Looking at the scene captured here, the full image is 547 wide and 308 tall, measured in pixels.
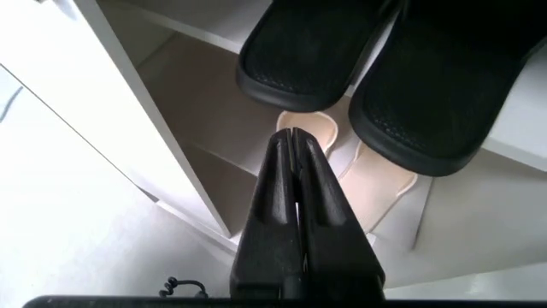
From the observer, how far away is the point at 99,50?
219 millimetres

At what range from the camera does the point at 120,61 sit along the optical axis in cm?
23.1

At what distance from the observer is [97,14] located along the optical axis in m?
0.200

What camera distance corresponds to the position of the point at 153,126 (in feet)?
0.974

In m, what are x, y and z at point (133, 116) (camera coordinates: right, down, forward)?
(-0.151, -0.040, 0.301)

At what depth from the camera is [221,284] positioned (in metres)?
0.700

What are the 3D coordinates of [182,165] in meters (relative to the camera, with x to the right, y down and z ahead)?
(-0.123, 0.017, 0.377)

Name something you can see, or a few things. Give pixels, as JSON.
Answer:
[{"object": "black slippers", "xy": [427, 85]}]

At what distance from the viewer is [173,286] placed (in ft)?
2.252

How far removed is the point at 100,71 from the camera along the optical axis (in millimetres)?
252

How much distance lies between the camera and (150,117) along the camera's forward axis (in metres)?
0.286
